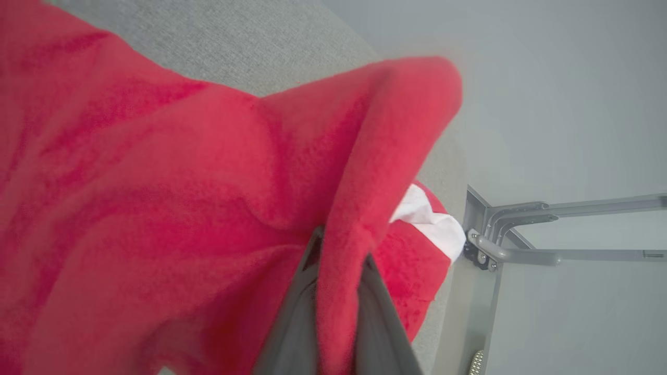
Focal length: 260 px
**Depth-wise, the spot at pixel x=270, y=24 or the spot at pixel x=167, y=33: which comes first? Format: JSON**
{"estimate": "spot at pixel x=167, y=33"}

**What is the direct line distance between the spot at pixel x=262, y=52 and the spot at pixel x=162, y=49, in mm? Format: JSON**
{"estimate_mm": 63}

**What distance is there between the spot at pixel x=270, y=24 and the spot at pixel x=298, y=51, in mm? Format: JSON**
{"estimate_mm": 27}

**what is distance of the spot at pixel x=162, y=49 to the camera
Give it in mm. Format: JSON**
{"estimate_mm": 147}

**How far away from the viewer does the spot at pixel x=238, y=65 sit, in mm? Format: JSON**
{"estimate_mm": 172}

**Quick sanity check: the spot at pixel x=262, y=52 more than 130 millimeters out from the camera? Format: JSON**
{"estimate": true}

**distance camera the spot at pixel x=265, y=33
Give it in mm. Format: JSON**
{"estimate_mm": 187}

